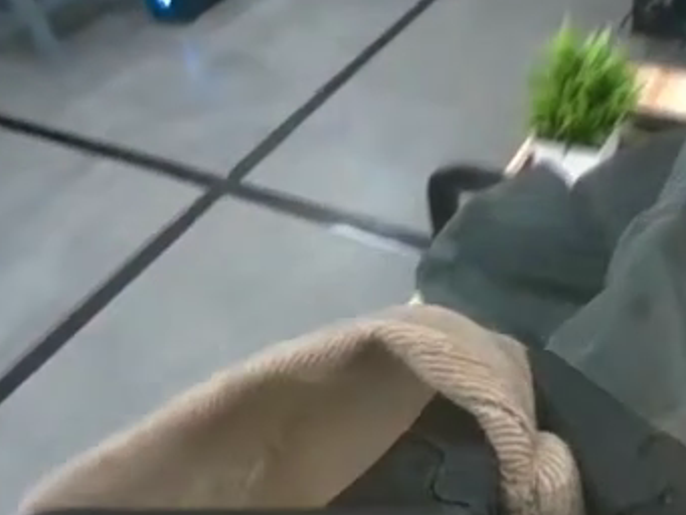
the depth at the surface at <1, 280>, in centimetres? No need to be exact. 225 centimetres
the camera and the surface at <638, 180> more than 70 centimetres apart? no
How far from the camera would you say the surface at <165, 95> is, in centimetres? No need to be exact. 293 centimetres
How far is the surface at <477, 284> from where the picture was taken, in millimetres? 378 millimetres
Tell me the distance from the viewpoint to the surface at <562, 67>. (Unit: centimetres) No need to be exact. 55 centimetres
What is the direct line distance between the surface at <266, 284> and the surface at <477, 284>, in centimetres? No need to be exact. 159 centimetres
